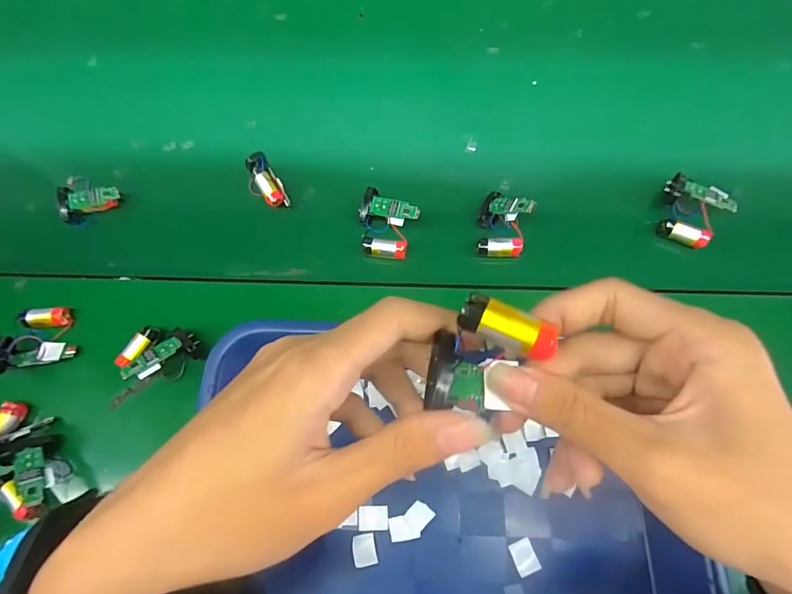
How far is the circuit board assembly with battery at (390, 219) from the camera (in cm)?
37.2
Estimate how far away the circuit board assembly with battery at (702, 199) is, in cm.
36.7
